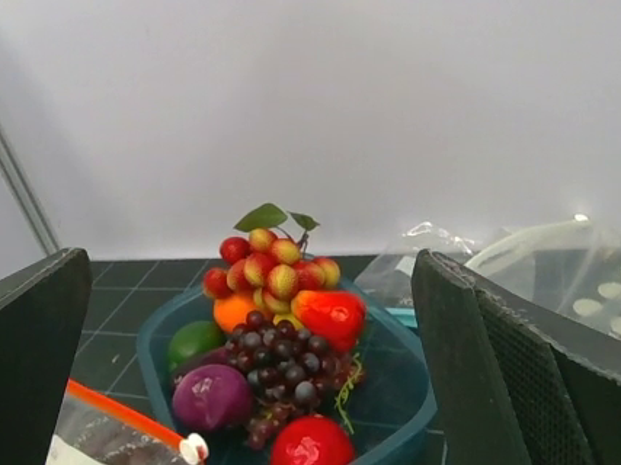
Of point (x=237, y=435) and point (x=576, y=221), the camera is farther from point (x=576, y=221).
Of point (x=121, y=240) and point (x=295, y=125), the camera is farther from point (x=121, y=240).
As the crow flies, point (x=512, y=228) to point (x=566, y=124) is 16.0cm.
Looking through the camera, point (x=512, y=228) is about 79.1cm away.
